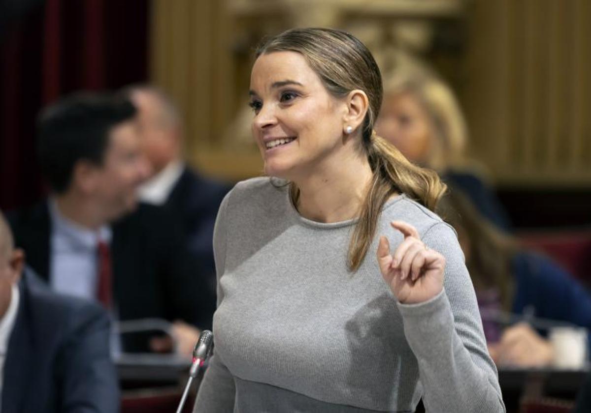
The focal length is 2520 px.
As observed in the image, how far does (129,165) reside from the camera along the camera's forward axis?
8.85m

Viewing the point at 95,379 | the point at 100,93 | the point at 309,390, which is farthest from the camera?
the point at 100,93

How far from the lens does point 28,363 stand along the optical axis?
530 cm

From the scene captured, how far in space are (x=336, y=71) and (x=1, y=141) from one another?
27.8 feet

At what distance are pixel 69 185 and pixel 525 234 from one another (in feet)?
9.21

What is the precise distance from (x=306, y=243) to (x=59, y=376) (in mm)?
1494

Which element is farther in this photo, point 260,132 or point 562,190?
point 562,190

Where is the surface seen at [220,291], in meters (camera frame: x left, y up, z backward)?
(0.12, -0.14, -4.14)

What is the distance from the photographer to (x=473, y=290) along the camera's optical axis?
372cm

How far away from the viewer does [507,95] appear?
12227 mm

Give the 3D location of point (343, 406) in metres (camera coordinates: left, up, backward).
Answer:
(-0.07, -0.30, -3.78)

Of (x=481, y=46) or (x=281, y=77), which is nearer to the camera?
(x=281, y=77)

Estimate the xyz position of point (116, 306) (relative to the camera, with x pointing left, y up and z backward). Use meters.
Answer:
(0.60, -0.33, -8.44)

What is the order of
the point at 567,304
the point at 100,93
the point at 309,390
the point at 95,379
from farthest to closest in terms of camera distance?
the point at 100,93, the point at 567,304, the point at 95,379, the point at 309,390

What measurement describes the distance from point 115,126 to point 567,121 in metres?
3.82

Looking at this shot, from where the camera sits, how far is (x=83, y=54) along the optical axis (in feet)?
39.9

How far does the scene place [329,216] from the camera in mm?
3973

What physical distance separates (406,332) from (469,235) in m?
3.98

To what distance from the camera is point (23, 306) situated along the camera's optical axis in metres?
5.40

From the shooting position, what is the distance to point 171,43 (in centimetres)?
1246

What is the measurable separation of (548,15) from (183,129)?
1884 mm

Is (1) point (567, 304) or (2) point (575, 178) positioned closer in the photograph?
(1) point (567, 304)

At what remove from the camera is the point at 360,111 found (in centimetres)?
388
